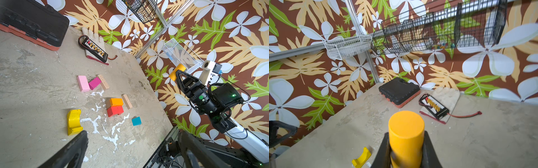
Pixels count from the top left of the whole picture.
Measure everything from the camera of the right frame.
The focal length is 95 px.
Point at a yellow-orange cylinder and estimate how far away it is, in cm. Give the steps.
Position in the image: (406, 130)
Opposite edges: (389, 139), (423, 139)
Size in pixels = 423 - 389 = 34 px
Real size ≈ 2.6 cm
Depth = focal length × real size / size in pixels = 95 × 2.6 / 34 = 7.3 cm
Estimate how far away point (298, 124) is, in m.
0.548
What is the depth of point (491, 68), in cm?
43.4
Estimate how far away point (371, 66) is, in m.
0.904
